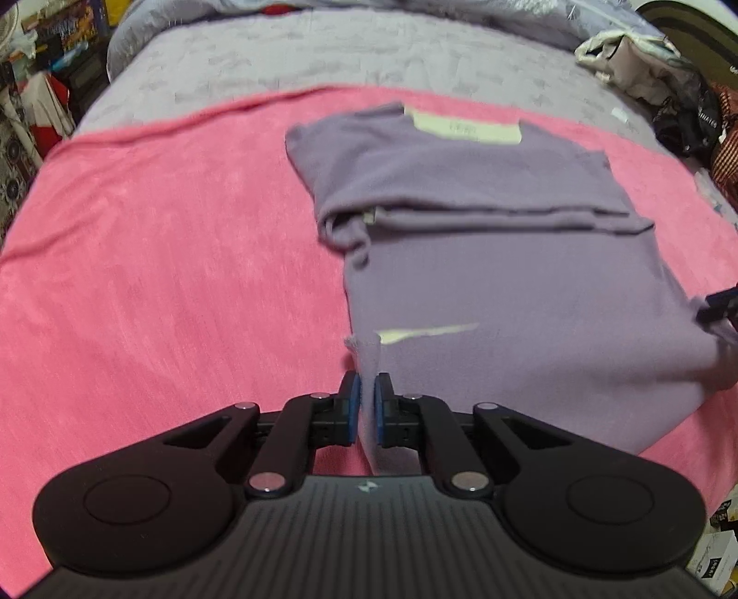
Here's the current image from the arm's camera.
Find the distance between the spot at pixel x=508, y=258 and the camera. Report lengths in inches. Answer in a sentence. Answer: The estimated depth of the spot at pixel x=508, y=258 from the camera is 9.7 inches.
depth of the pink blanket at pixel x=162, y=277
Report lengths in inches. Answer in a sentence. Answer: Seen from the camera, the pink blanket at pixel x=162, y=277 lies at a depth of 8.3 inches.
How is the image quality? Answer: Fairly clear and evenly lit, slightly soft.
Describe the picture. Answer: A black two-fingered gripper holds the edge of a partly folded greyish-purple cloth lying on a pink blanket, with another gripper at the right edge and clutter in the background.
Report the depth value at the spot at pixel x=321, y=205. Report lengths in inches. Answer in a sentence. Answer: The estimated depth of the spot at pixel x=321, y=205 from the camera is 9.5 inches.
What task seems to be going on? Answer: A piece of greyish-purple fabric is being folded or spread out by grippers.
